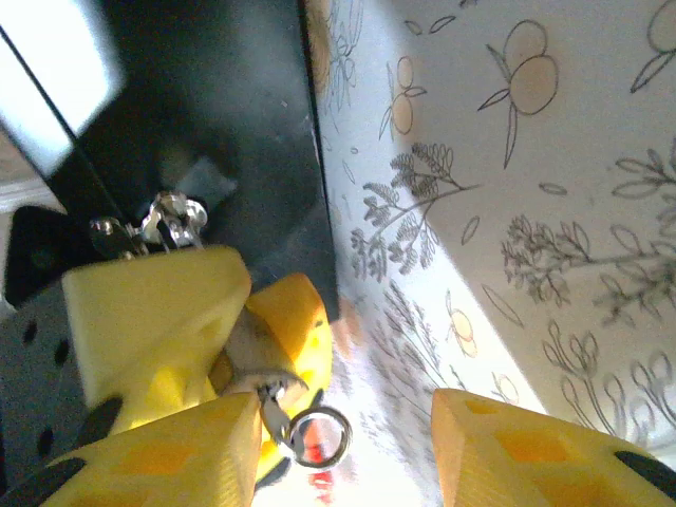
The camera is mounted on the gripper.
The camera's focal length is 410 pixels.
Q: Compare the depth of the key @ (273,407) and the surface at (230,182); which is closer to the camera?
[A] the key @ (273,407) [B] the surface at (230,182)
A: [A]
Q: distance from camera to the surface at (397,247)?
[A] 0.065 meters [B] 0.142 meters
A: [B]
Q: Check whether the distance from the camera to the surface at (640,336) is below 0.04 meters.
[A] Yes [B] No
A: [B]
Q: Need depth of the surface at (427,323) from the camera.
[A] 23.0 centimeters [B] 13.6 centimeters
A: [B]
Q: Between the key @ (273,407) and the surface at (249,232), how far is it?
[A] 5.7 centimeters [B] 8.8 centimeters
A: [B]
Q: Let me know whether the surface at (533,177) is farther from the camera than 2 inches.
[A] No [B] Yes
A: [B]
